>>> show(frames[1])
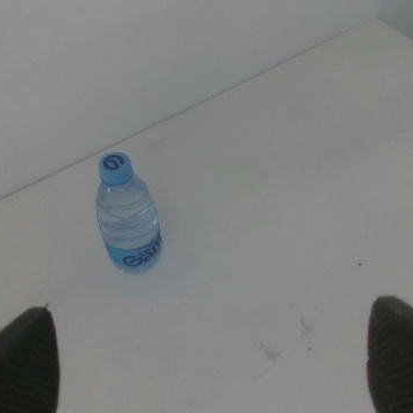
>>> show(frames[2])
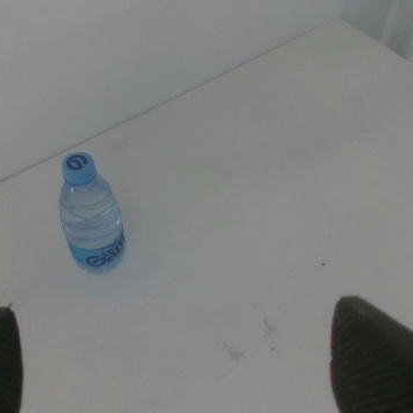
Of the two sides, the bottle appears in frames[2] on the left.
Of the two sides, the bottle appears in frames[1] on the left.
